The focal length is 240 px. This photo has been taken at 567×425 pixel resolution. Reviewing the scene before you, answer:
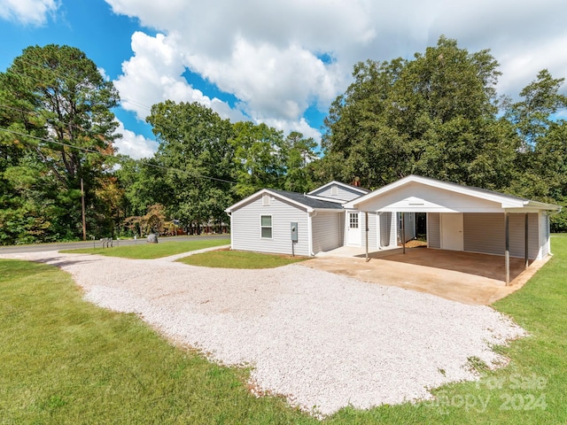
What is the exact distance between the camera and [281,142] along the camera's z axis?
29.5 m

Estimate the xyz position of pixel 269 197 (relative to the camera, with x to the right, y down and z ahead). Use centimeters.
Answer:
(-72, -81, 1267)

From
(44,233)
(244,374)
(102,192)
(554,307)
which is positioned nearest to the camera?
(244,374)

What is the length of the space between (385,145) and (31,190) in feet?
94.4

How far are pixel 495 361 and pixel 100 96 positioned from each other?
103 feet

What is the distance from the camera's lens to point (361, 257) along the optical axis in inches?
428

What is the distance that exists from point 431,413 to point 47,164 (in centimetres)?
3030

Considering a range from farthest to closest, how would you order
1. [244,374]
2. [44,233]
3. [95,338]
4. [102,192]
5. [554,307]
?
[102,192] > [44,233] > [554,307] > [95,338] > [244,374]

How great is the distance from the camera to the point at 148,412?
8.10 ft

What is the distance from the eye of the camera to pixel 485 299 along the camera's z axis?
5555 millimetres

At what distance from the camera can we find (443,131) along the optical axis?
1652cm

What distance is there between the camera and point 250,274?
8234 mm

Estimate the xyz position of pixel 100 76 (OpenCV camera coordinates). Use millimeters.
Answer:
(-17734, -13182, 23547)

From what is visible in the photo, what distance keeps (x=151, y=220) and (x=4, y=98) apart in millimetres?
14381

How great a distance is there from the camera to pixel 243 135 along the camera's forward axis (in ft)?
95.2

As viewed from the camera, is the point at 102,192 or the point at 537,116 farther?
the point at 102,192

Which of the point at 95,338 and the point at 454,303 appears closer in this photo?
the point at 95,338

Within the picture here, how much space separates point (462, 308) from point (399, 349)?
2528 millimetres

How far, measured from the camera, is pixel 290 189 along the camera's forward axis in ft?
99.0

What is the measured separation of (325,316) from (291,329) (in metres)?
0.85

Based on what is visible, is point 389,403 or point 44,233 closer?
point 389,403

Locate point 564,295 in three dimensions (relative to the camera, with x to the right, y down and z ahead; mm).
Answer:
(6572, 1935, 5676)

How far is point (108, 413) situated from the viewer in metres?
2.46
